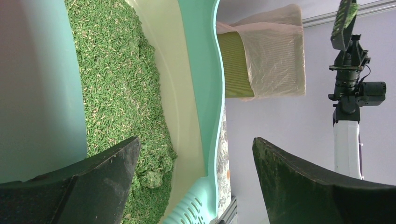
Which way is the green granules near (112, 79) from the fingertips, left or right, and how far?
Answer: left 13.2 cm
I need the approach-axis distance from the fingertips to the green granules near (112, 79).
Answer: approx. 15.8 cm
